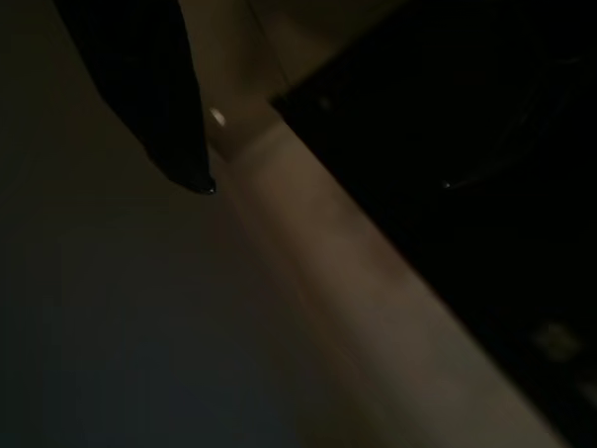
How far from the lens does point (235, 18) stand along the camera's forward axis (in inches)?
30.82

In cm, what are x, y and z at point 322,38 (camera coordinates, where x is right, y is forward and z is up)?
(5.2, 84.6, 39.8)

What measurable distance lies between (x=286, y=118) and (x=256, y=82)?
4.17 inches

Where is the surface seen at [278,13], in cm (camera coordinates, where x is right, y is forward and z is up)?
(-4.1, 80.1, 42.7)

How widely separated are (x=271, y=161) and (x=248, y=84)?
0.569 ft

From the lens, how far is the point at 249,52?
2.708 ft

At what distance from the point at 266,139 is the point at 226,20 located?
25.5cm

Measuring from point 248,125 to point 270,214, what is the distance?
10.70 inches

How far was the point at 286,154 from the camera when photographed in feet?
2.833

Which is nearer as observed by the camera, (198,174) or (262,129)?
(198,174)

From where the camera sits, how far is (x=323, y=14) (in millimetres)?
819

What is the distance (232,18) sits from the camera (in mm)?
782

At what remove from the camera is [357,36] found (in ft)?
2.822

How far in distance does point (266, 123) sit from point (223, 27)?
221 millimetres

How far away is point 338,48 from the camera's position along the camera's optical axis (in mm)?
869

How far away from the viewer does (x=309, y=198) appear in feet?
2.659

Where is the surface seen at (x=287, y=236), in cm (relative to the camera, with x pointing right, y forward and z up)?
(-2.2, 74.5, -2.5)

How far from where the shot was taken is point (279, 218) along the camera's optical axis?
0.762 meters

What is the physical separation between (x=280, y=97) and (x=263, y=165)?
0.559 feet
